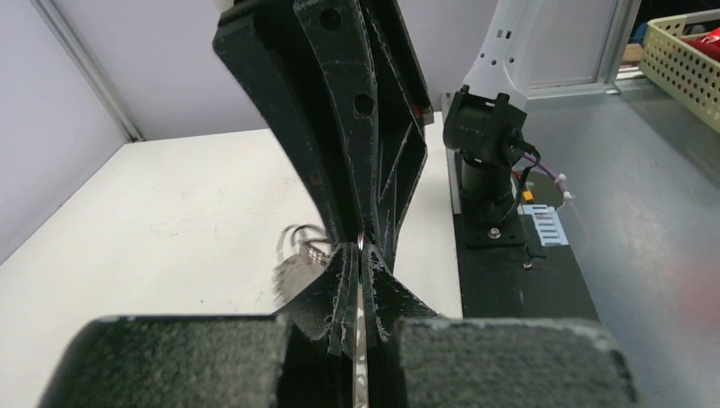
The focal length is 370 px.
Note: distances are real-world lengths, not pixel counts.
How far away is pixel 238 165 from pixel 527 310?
0.546 m

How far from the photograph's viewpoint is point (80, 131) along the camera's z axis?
757mm

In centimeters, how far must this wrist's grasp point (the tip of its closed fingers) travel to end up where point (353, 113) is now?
5.7

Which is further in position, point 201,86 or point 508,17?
point 201,86

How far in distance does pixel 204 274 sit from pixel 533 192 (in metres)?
0.475

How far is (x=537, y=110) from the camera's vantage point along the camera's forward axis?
0.702 m

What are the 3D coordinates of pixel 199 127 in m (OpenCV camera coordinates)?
(-0.388, -0.189, 0.857)

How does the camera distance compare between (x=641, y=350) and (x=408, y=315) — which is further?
(x=641, y=350)

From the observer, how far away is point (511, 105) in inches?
16.02

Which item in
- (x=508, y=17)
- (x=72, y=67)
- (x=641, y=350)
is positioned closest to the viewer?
(x=641, y=350)

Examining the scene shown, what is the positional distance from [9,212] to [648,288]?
946mm

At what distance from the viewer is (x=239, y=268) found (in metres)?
0.494

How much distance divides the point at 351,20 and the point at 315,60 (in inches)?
1.13

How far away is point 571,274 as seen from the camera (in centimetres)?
41.7

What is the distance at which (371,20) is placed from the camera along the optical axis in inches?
5.55

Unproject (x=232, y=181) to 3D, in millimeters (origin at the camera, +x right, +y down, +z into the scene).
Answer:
(-237, -47, 656)

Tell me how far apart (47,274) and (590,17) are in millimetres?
1002

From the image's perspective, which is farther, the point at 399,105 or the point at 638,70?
the point at 638,70

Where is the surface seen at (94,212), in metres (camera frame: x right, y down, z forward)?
(-0.485, 0.009, 0.653)

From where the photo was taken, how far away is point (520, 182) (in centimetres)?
49.2

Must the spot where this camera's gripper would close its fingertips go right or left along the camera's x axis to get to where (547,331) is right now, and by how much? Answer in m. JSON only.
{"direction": "right", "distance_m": 0.018}

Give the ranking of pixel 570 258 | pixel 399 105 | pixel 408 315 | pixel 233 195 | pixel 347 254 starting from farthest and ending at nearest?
pixel 233 195 → pixel 570 258 → pixel 399 105 → pixel 347 254 → pixel 408 315

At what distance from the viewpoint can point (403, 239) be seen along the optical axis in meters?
0.494

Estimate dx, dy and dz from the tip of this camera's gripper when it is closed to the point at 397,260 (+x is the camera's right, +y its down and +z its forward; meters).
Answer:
(0.043, 0.048, 0.319)

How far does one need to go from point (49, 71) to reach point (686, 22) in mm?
1262

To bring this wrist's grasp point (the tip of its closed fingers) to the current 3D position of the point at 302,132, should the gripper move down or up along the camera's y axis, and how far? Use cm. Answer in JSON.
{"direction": "up", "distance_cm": 5.2}

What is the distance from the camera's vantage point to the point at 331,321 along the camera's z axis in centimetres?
7.3
